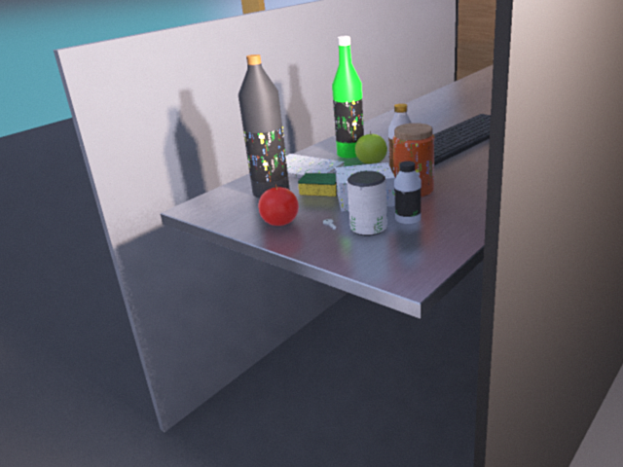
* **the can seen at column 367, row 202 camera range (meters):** 1.10
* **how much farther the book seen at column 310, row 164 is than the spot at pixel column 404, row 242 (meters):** 0.40
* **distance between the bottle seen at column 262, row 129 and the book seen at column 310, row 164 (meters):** 0.25
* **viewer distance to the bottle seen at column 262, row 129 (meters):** 1.27
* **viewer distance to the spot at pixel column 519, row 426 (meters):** 1.05
